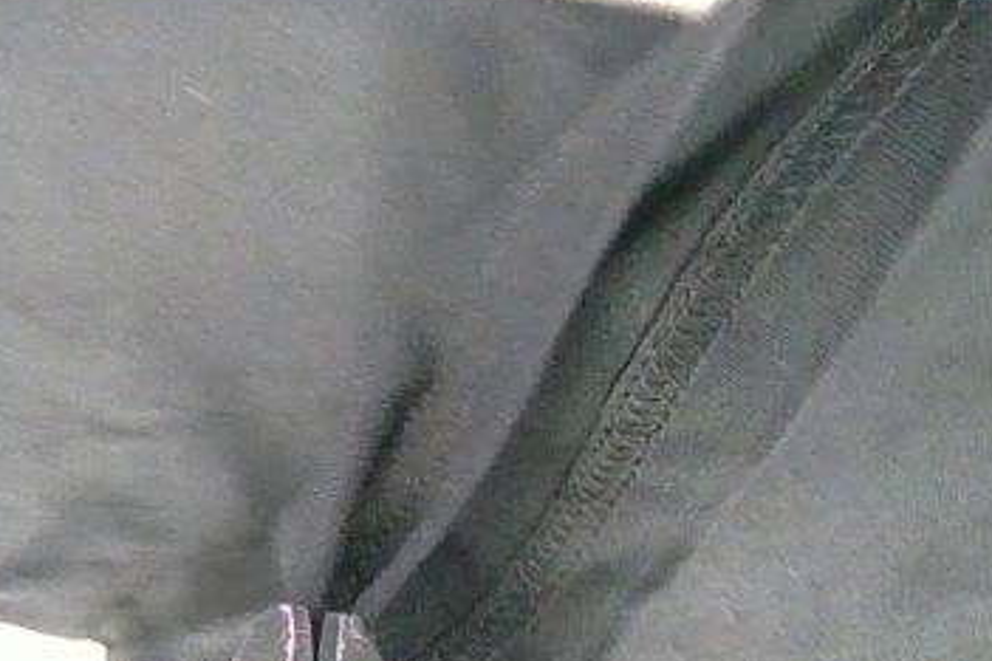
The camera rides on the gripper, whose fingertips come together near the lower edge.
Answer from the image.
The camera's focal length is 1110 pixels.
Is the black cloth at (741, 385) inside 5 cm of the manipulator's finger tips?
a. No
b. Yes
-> a. No
